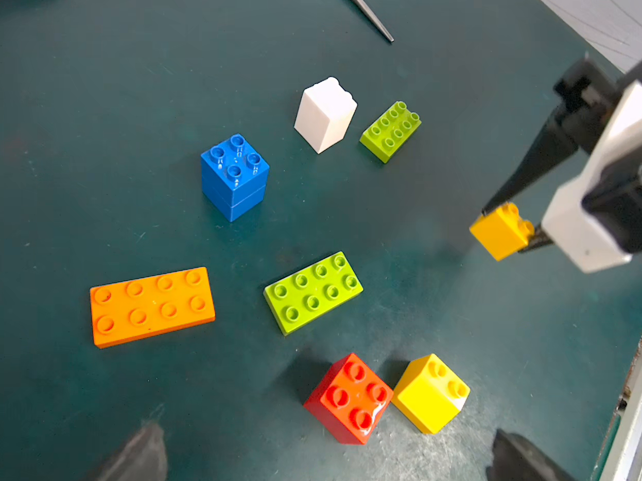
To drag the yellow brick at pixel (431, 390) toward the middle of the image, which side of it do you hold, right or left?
Left.
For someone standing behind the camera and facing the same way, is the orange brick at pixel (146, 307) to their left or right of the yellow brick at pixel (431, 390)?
Left.
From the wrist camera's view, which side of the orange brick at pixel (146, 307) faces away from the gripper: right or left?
Left.
